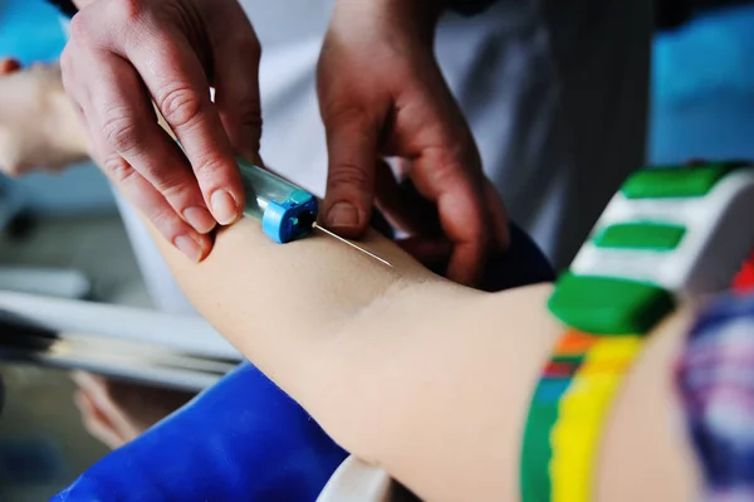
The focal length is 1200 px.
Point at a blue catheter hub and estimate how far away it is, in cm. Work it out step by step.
Pixel: (289, 217)
Edge pixels: (265, 234), (316, 199)
Size in pixels = sqrt((316 - 265)^2 + (234 - 199)^2) = 62 px
True size: about 1.8 cm
Distance from the camera = focal length * true size / size in pixels = 1200 * 1.8 / 62 = 34.8 cm
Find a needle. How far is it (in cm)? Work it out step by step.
Pixel: (351, 244)
Edge pixels: (313, 224), (391, 266)
Size in pixels = sqrt((391 - 313)^2 + (266 - 224)^2) = 89 px
True size: about 2.7 cm
Distance from the camera = focal length * true size / size in pixels = 1200 * 2.7 / 89 = 36.4 cm
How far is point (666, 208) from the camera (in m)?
0.266
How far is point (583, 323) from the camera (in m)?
0.256
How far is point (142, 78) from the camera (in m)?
0.380
